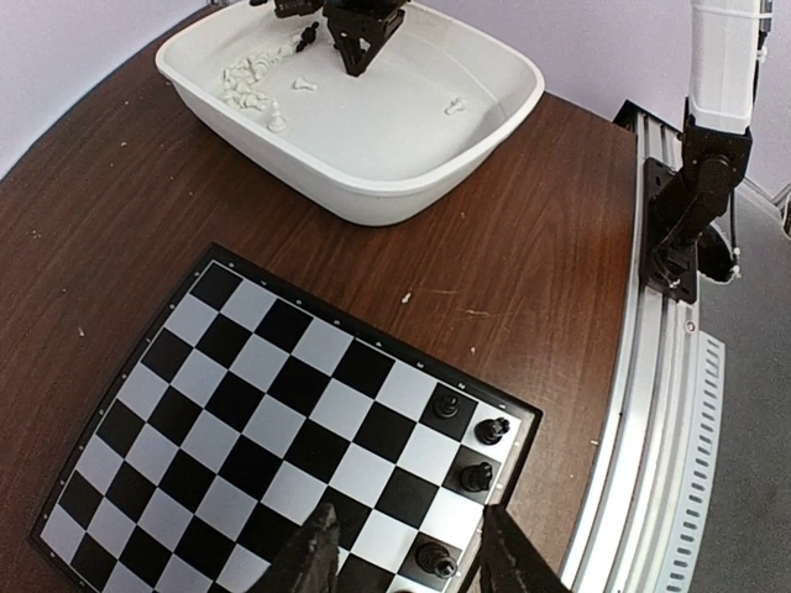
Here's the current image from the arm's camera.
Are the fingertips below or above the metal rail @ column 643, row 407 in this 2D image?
Below
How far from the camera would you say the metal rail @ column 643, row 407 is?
300 mm
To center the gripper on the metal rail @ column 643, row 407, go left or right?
Right
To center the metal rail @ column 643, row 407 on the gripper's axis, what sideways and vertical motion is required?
192 mm to the right, 111 mm down
